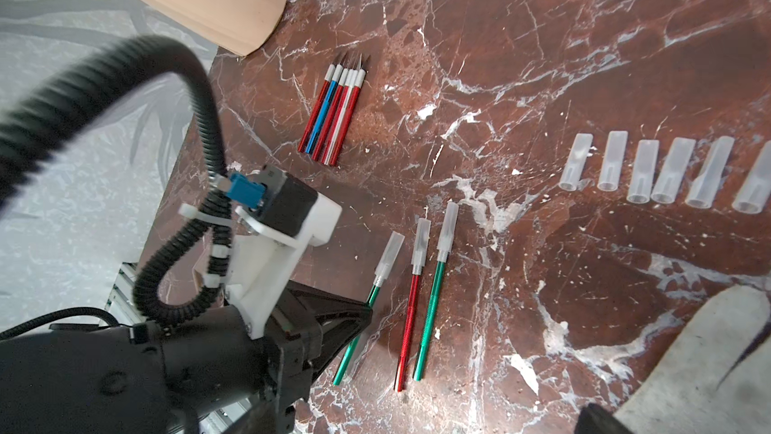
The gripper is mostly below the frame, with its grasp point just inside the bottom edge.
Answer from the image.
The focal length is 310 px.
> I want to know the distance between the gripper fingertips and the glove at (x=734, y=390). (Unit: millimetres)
183
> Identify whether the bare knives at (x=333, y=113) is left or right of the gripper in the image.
left
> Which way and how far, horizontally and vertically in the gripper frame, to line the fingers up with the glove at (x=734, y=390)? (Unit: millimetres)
right 167, down 53
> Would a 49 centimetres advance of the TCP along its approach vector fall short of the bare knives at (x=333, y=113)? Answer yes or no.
No
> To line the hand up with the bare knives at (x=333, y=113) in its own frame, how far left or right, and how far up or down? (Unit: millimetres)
left 115, up 50
